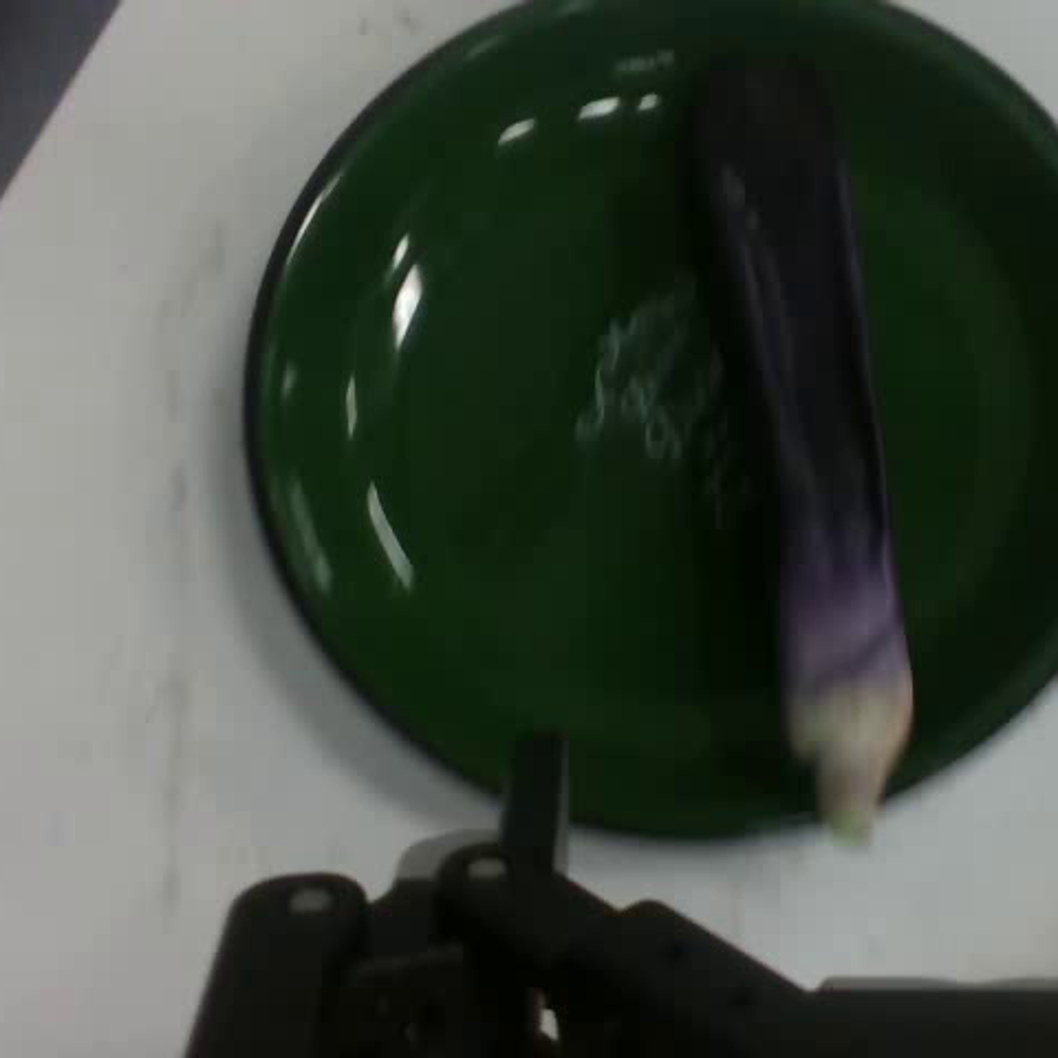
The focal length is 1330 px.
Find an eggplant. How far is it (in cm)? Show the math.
Pixel: (803, 444)
Opposite edges: (754, 66), (864, 834)
Apparent span = √((864 − 754)² + (834 − 66)²) = 776 px
Physical span ≈ 19.4 cm
Distance = focal length × physical span / apparent span = 1330 × 19.4 / 776 = 33.2 cm
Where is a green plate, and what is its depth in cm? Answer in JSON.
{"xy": [378, 574], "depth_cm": 33.7}
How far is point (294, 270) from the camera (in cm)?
34.0
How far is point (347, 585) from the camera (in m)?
0.33
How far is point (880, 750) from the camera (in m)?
0.30
